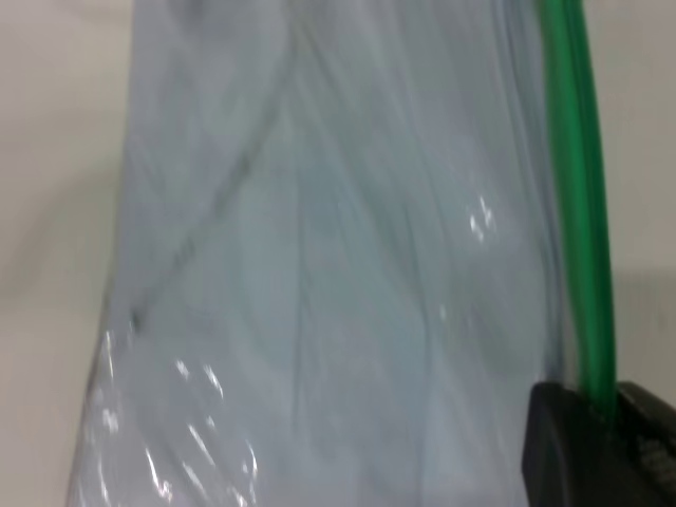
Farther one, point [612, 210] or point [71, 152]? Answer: Point [71, 152]
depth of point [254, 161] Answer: 26.8 cm
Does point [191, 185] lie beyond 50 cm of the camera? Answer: No
